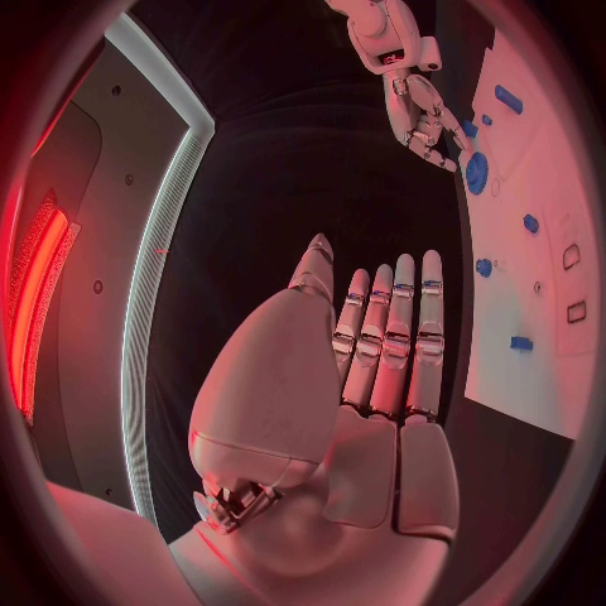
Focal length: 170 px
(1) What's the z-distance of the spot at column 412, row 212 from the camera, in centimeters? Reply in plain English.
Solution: 54.3 centimeters.
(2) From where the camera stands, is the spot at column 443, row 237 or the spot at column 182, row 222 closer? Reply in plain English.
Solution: the spot at column 443, row 237
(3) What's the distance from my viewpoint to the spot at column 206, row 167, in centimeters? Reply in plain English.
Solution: Roughly 101.8 centimeters from the viewpoint.
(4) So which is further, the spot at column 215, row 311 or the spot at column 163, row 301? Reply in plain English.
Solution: The spot at column 163, row 301 is deeper.
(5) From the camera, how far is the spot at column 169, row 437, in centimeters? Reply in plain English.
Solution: Around 72.9 centimeters.
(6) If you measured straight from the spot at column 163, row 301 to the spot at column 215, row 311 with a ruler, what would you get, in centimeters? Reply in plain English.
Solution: Roughly 55.0 centimeters in a straight line.
